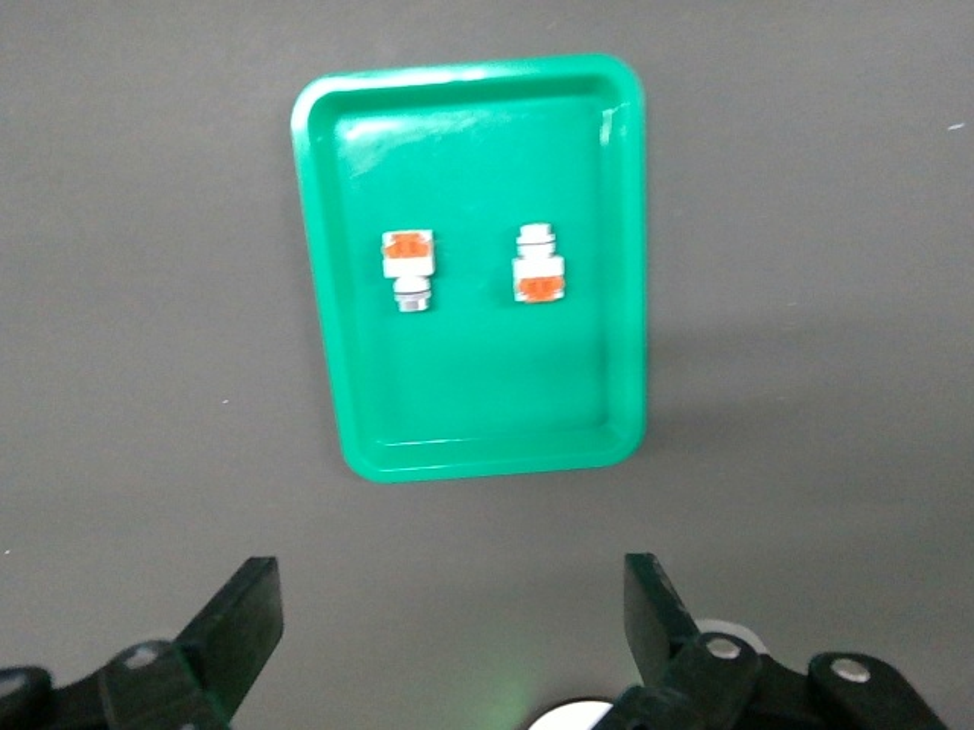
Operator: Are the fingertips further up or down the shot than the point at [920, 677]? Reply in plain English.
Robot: The fingertips are further up in the shot.
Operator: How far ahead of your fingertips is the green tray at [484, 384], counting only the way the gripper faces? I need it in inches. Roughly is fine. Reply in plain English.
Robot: Along the tool axis, the green tray sits beyond the tool tip by 14 in.
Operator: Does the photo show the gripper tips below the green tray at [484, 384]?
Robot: Yes.
